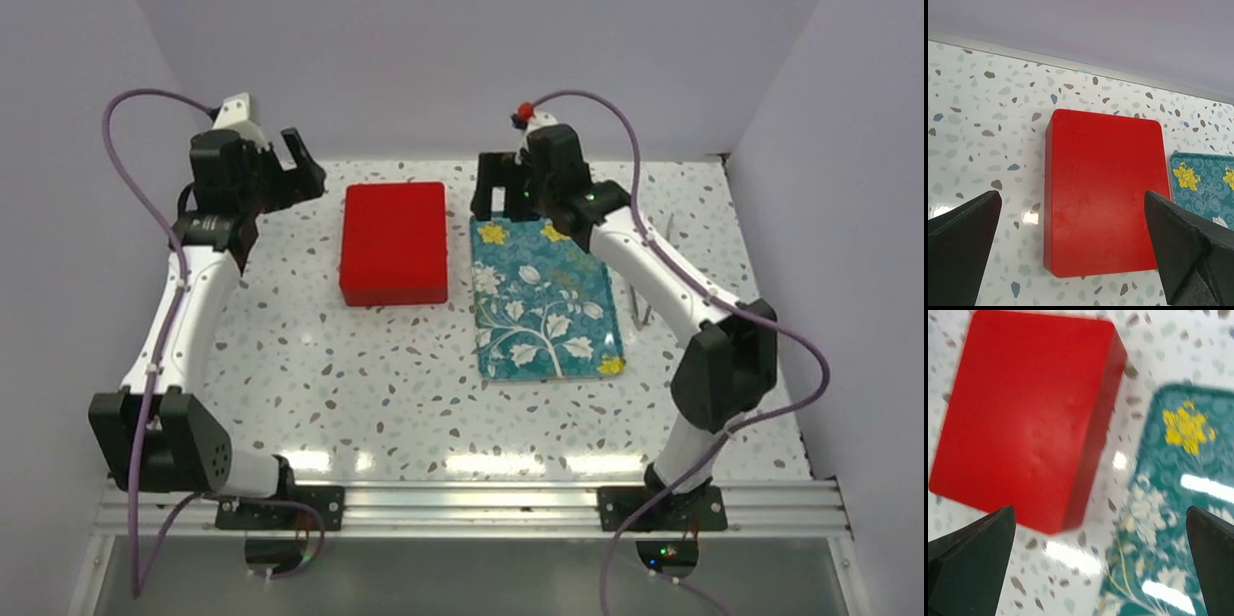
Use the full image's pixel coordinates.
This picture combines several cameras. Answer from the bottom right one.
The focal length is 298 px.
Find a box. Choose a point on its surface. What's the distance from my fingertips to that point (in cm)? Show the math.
Where the fingertips would meet: pixel (1099, 513), depth: about 14.9 cm
Box: pixel (1025, 413), depth: about 34.3 cm
Ahead = object depth - fingertip depth = 34.3 - 14.9 = 19.4 cm
Right of the fingertips: about -8.8 cm
Down from the fingertips: about -9.4 cm
Straight-line distance = sqrt(ahead^2 + right^2 + down^2) = sqrt(19.4^2 + (-8.8)^2 + (-9.4)^2) = 23.3 cm
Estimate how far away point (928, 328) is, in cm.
49.1
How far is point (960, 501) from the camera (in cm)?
36.2
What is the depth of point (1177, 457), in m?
0.353
